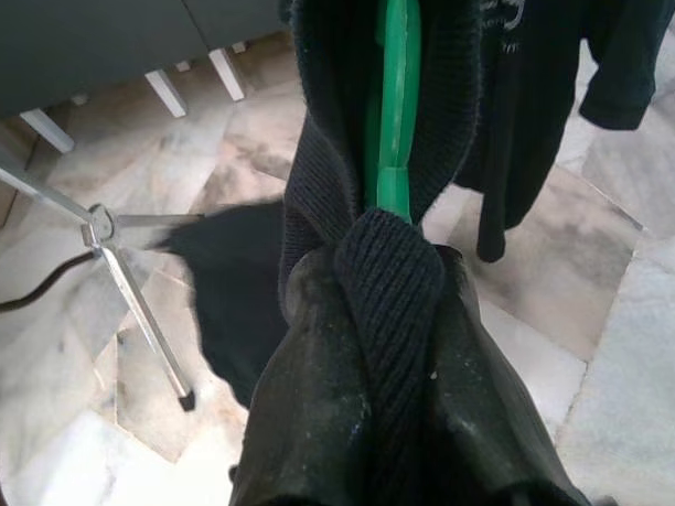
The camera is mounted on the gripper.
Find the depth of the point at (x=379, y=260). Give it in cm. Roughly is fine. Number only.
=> 7
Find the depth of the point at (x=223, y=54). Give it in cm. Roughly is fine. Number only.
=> 117
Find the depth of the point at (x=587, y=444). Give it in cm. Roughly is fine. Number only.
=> 66
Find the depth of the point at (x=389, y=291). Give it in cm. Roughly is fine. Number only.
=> 6
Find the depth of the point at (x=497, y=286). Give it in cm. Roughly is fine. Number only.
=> 83
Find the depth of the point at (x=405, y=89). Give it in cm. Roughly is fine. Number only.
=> 8
